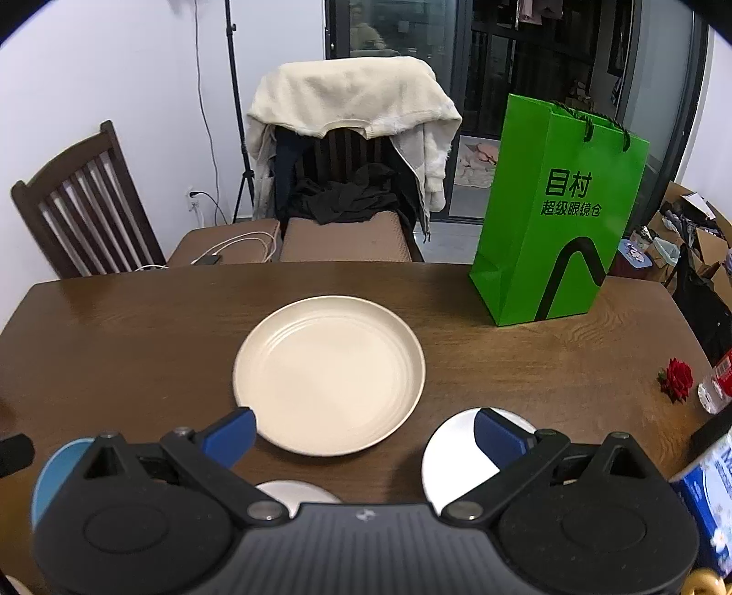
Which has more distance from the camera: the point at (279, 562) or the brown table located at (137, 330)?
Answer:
For the brown table located at (137, 330) versus the point at (279, 562), the deeper object is the brown table located at (137, 330).
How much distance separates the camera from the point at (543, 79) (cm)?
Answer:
The distance between the lens and the point at (543, 79) is 242.6 cm.
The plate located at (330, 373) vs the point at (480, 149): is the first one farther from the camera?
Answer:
no
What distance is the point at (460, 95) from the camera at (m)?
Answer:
Seen from the camera, the point at (460, 95) lies at a depth of 1.387 m.
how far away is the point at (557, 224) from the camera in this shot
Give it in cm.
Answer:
From where the picture was taken, the point at (557, 224) is about 31.9 cm away.
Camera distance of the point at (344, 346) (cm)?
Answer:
The distance from the camera to the point at (344, 346) is 38.7 cm.
